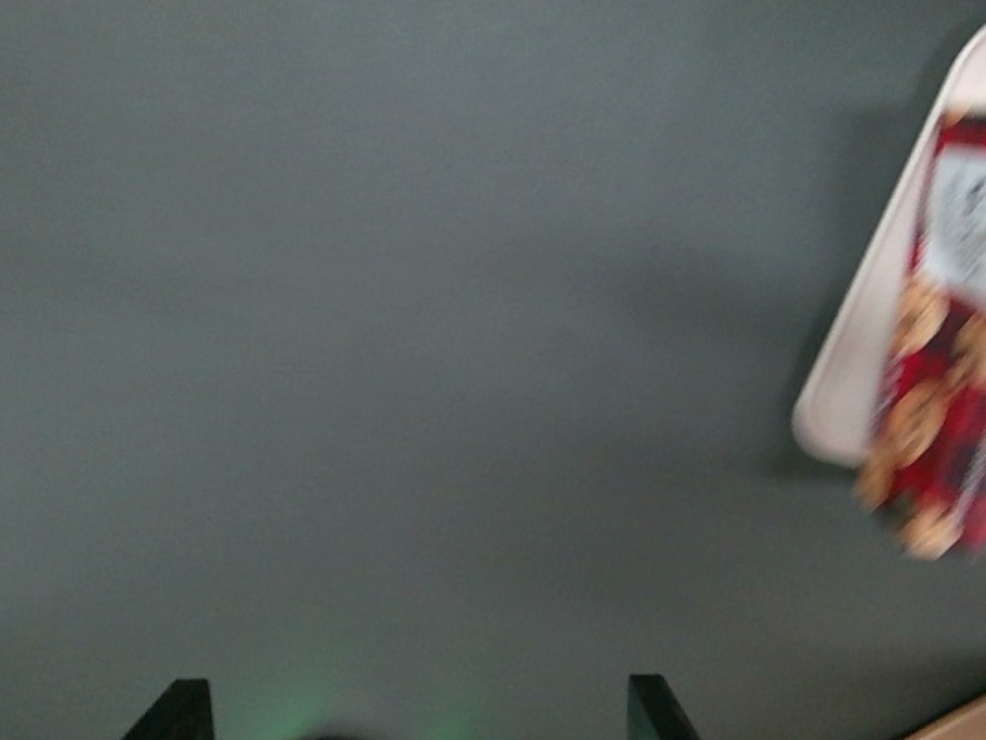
Is the box located at (x=959, y=332) left or right of the gripper, and by how much? (in centimetres)
If it isn't there, say 'not visible'. Right: 27.3 centimetres.
